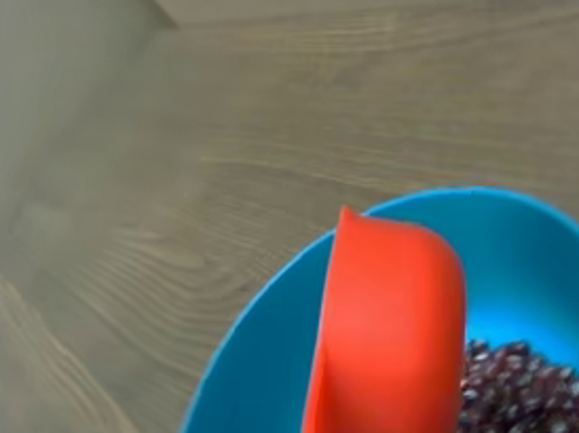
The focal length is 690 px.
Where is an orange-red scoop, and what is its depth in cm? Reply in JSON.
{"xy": [381, 412], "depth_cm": 13.5}
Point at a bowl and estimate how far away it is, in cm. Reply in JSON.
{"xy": [550, 292], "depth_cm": 23.7}
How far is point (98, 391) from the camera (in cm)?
52.0
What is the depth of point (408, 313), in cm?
13.7
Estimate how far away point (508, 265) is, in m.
0.243
